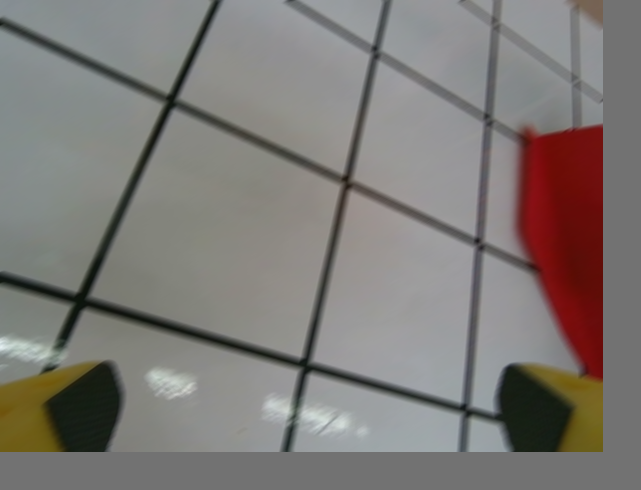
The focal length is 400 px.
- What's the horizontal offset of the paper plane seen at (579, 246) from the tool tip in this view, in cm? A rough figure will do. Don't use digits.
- nineteen centimetres to the right
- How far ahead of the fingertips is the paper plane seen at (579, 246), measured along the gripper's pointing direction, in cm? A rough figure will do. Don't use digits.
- eighteen centimetres
